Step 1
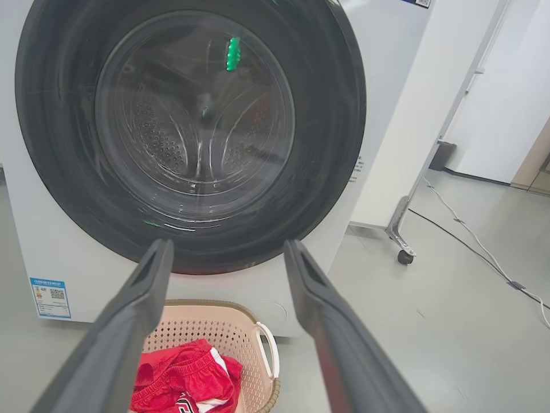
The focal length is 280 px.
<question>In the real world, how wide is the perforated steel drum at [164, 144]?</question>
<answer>About 28.3 centimetres</answer>
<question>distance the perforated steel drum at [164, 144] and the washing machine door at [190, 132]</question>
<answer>About 4.8 centimetres</answer>
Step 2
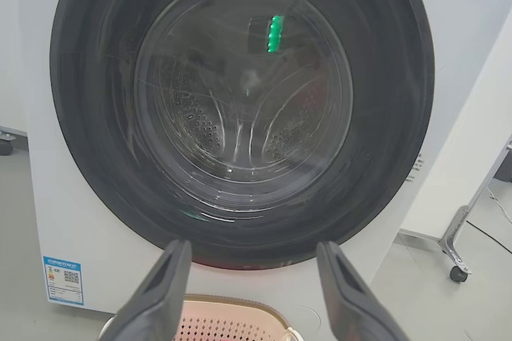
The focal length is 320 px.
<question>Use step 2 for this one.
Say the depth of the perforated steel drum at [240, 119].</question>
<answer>About 46.5 centimetres</answer>
